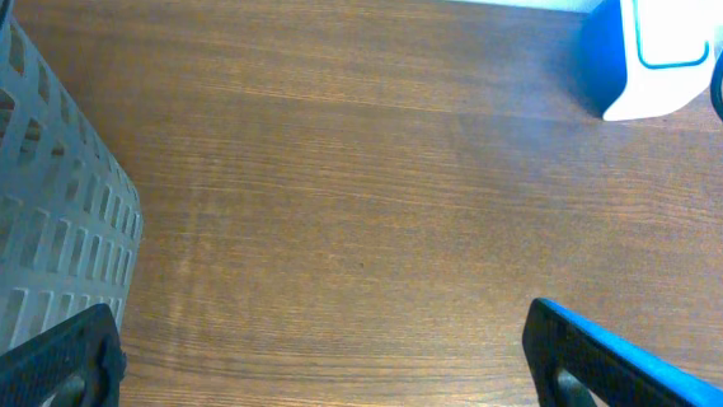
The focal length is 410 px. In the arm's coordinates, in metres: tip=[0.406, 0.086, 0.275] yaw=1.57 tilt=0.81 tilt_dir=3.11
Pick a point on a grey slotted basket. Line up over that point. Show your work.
Grey slotted basket: at (31, 216)
Going straight down, the gripper lands at: (312, 330)
Gap right in the picture ~ -0.136 m
Gap up in the picture ~ 0.047 m
Picture right, in the arm's axes = (cos(yaw), sin(yaw)) = (cos(1.57), sin(1.57)) = (0.001, 1.000)
Picture up, in the arm's axes = (-sin(yaw), cos(yaw)) = (-1.000, 0.001)
Move = gap right * picture right + gap up * picture up = -0.136 * (0.001, 1.000) + 0.047 * (-1.000, 0.001) = (-0.047, -0.136) m
Target = tip + move = (0.406, 0.086) + (-0.047, -0.136) = (0.359, -0.050) m
Distance to move = sqrt((-0.047)**2 + (-0.136)**2) = 0.144 m
Lined up to begin with (within 0.02 m)? 0.144 >= 0.02, so no
